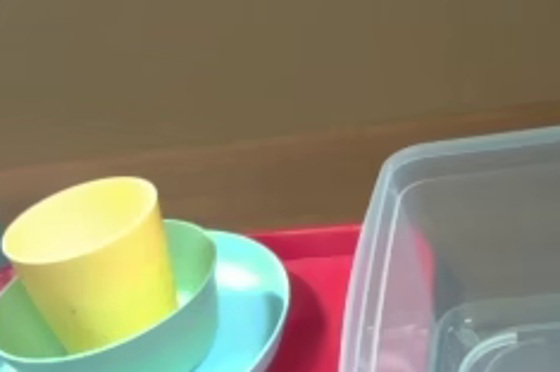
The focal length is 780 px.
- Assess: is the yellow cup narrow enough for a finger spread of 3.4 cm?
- No
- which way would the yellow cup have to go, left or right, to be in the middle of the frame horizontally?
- Right
